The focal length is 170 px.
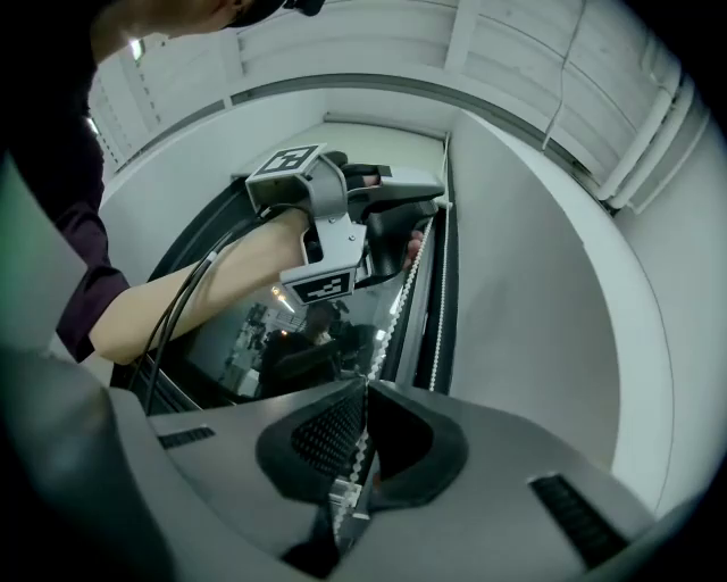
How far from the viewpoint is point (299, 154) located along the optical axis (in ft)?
0.43

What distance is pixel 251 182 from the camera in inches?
4.83

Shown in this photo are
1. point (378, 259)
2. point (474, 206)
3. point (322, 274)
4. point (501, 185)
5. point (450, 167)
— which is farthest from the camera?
point (450, 167)

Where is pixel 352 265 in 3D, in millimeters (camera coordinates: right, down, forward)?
(-8, -16, 111)

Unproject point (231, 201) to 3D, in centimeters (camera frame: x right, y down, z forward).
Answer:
(-41.4, -27.2, 41.8)

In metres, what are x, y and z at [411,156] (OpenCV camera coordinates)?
(0.181, -0.515, 0.553)

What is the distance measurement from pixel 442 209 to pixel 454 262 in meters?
0.18

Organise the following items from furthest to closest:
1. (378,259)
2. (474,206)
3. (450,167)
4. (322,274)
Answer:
1. (450,167)
2. (474,206)
3. (378,259)
4. (322,274)

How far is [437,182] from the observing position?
0.12 m

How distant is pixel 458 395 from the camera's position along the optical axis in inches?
8.28

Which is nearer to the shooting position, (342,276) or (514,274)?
(342,276)

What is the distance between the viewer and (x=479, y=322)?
0.22 m

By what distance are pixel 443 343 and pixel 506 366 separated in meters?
0.13

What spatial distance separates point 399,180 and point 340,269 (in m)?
0.09

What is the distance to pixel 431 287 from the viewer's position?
33.8 centimetres

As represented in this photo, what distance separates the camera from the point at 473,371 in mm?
200

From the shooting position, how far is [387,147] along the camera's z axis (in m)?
0.58

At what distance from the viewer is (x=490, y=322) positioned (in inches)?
7.82

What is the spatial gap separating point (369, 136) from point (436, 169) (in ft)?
1.22

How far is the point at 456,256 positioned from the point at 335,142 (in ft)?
2.18

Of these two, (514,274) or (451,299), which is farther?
(451,299)

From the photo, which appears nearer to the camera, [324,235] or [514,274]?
[324,235]

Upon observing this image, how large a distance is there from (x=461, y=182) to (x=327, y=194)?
0.51 meters
